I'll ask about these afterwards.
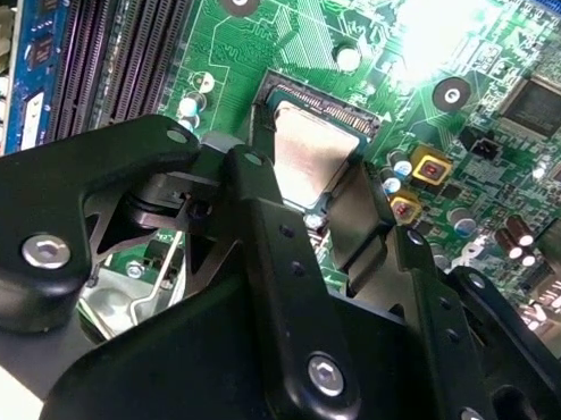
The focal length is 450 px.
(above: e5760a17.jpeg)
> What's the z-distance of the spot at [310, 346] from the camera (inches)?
From the viewpoint of this photo, the spot at [310, 346] is 2.7 in away.
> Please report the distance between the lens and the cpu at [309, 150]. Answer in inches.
The distance from the camera to the cpu at [309, 150] comes out to 6.0 in.
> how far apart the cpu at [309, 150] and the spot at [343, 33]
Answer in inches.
The cpu at [309, 150] and the spot at [343, 33] sit about 1.5 in from each other.
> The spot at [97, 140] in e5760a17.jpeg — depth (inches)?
Measured from the camera, the spot at [97, 140] in e5760a17.jpeg is 3.7 in away.
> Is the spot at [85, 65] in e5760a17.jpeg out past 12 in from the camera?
no
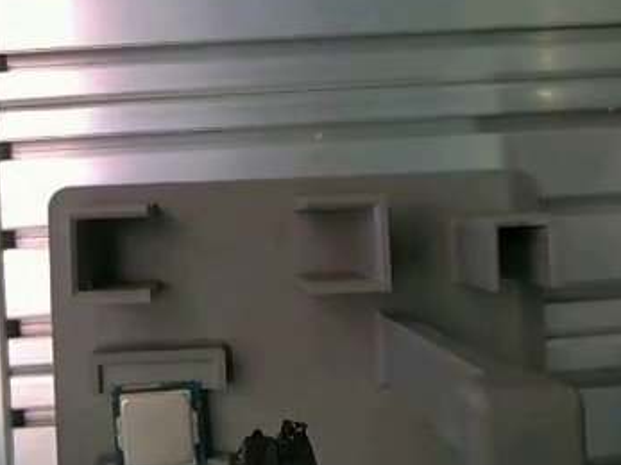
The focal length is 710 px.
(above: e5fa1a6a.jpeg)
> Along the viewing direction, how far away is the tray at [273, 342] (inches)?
The camera sees the tray at [273, 342] at a depth of 12.4 in.
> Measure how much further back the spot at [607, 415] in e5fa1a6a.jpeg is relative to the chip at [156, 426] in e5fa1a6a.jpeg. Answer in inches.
Along the viewing axis, the spot at [607, 415] in e5fa1a6a.jpeg lies beyond the chip at [156, 426] in e5fa1a6a.jpeg by 1.8 in.
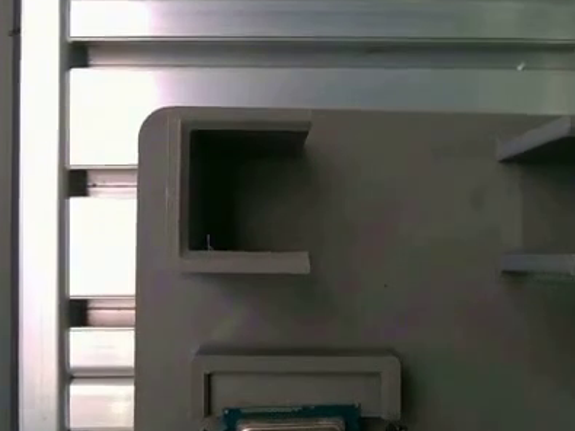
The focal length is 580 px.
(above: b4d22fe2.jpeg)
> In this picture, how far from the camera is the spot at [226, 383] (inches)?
The spot at [226, 383] is at a depth of 6.3 in.
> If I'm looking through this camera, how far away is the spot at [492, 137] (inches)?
In this image, the depth of the spot at [492, 137] is roughly 7.0 in.
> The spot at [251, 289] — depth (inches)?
The spot at [251, 289] appears at a camera distance of 6.7 in.
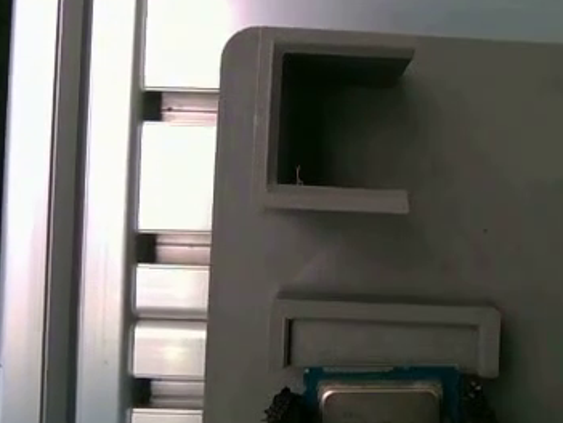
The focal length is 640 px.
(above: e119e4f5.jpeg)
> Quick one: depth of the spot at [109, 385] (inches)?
The spot at [109, 385] is at a depth of 7.3 in.
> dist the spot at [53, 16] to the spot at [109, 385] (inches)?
The Euclidean distance from the spot at [53, 16] to the spot at [109, 385] measures 4.1 in.
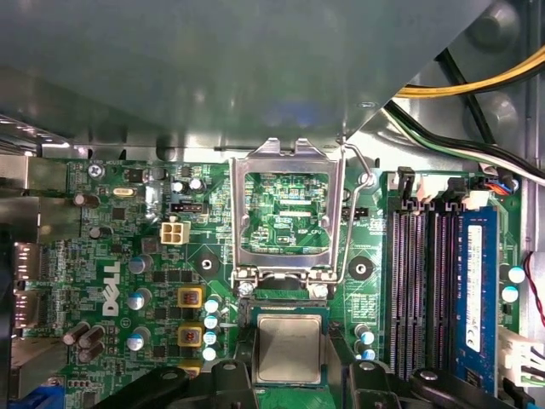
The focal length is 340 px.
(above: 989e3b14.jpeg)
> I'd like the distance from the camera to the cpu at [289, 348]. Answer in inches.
The camera is separated from the cpu at [289, 348] by 6.2 in.
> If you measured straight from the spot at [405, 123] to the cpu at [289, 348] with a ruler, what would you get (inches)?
Straight-line distance, the spot at [405, 123] to the cpu at [289, 348]: 4.7 in.
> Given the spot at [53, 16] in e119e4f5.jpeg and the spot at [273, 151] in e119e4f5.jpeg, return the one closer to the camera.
Comparing the spot at [53, 16] in e119e4f5.jpeg and the spot at [273, 151] in e119e4f5.jpeg, the smaller distance from the camera belongs to the spot at [273, 151] in e119e4f5.jpeg.
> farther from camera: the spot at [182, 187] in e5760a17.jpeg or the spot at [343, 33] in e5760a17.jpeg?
Between the spot at [182, 187] in e5760a17.jpeg and the spot at [343, 33] in e5760a17.jpeg, the object deeper in the scene is the spot at [343, 33] in e5760a17.jpeg.
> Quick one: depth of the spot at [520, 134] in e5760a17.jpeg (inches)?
In camera coordinates, the spot at [520, 134] in e5760a17.jpeg has a depth of 6.1 in.
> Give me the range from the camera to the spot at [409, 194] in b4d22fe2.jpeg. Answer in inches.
Judging by eye, the spot at [409, 194] in b4d22fe2.jpeg is 6.9 in from the camera.
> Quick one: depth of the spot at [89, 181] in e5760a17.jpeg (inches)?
The distance from the camera to the spot at [89, 181] in e5760a17.jpeg is 3.2 in.
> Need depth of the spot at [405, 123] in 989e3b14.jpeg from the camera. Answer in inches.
The distance from the camera to the spot at [405, 123] in 989e3b14.jpeg is 6.2 in.
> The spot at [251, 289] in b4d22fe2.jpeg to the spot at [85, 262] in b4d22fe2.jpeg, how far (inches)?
The distance of the spot at [251, 289] in b4d22fe2.jpeg from the spot at [85, 262] in b4d22fe2.jpeg is about 2.0 in.
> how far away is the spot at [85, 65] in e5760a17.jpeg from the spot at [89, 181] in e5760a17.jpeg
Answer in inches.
The spot at [85, 65] in e5760a17.jpeg lies at a distance from the spot at [89, 181] in e5760a17.jpeg of about 2.9 in.
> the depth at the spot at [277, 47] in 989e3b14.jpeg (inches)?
The camera is separated from the spot at [277, 47] in 989e3b14.jpeg by 2.6 in.
